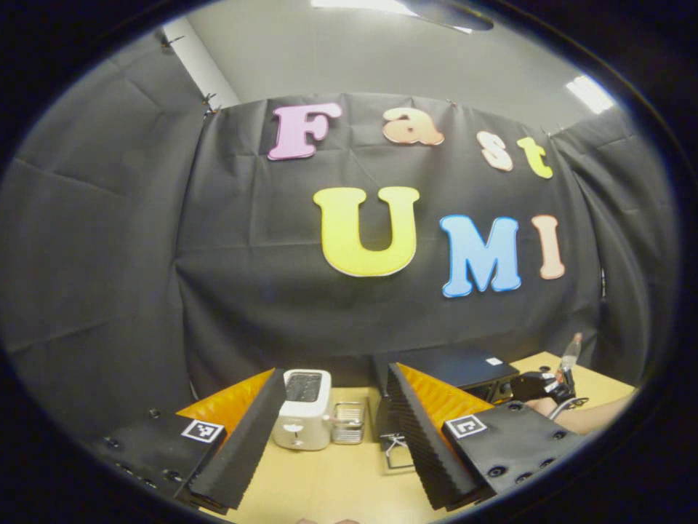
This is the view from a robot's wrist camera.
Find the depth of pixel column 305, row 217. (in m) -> Maybe 0.744 metres.
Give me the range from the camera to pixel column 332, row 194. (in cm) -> Depth: 75.0 centimetres.
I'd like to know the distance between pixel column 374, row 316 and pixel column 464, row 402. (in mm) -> It's about 666 millimetres.
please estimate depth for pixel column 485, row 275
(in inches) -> The camera is 30.0 inches from pixel column 485, row 275.
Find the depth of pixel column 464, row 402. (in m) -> It's 0.086 metres away.
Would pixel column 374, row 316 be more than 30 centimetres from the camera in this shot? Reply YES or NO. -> YES.
